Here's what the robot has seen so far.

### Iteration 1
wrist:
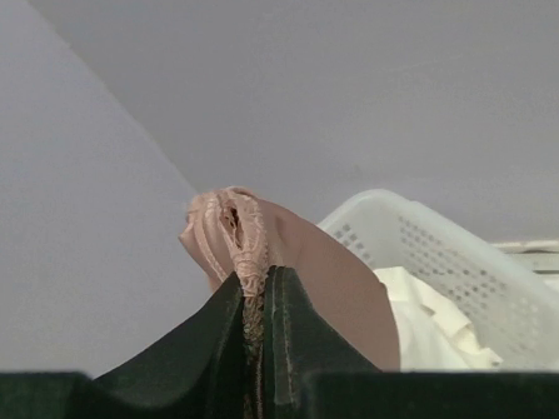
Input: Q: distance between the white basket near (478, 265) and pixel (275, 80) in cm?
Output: It's about 23.7 cm.
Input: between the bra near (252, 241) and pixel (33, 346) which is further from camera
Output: pixel (33, 346)

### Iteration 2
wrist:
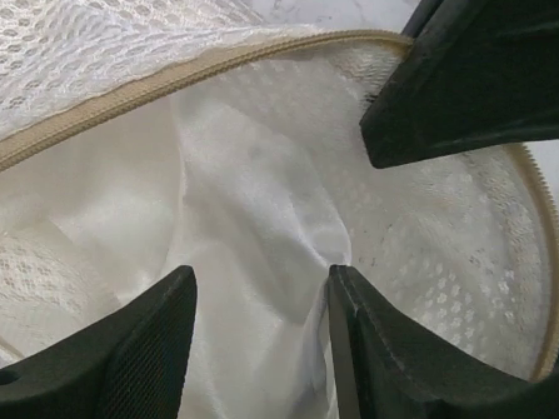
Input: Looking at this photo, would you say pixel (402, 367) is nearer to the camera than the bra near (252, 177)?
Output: Yes.
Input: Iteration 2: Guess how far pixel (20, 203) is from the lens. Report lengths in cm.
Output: I'd estimate 15.7 cm.

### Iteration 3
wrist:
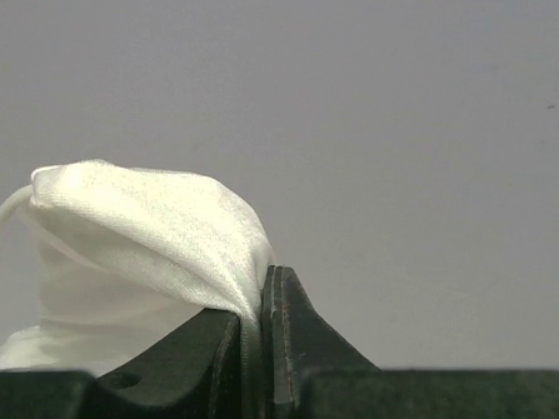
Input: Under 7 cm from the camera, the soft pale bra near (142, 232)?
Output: No.
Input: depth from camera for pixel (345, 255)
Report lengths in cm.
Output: Depth: 48.7 cm.
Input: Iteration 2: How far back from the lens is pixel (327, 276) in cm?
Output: Its depth is about 14.7 cm.
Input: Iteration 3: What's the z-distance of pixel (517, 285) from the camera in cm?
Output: It's roughly 54.2 cm from the lens.
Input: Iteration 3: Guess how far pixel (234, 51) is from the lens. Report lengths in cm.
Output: Close to 36.2 cm.
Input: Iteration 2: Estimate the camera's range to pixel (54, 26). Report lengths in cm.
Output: 13.4 cm from the camera.
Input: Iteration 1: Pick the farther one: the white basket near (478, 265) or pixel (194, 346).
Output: The white basket near (478, 265) is more distant.
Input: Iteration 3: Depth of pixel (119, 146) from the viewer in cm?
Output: Maybe 39.3 cm.
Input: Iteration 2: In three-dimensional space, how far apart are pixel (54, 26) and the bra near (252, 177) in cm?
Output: About 6.2 cm.
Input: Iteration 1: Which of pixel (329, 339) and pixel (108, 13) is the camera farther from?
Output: Pixel (108, 13).
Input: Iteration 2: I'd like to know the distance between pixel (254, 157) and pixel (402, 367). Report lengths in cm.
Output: approx 7.8 cm
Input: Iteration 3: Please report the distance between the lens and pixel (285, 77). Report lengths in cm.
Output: Estimated at 37.7 cm.
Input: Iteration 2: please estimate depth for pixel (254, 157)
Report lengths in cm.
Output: It's 14.3 cm away.
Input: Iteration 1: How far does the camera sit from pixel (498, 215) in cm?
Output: About 53.6 cm.
